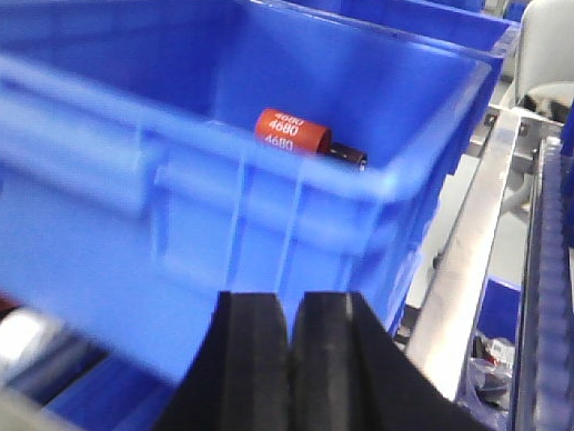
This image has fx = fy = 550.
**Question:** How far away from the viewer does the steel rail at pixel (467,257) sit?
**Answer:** about 0.491 m

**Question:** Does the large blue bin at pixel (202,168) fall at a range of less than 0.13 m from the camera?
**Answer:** no

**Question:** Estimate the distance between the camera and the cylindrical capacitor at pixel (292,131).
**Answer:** about 0.551 m

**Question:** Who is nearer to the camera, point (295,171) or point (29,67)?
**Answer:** point (295,171)

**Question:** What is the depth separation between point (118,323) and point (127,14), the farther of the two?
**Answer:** about 0.175 m

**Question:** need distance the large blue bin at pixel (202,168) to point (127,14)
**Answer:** about 0.316 m

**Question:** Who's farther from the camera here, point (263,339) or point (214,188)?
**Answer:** point (214,188)

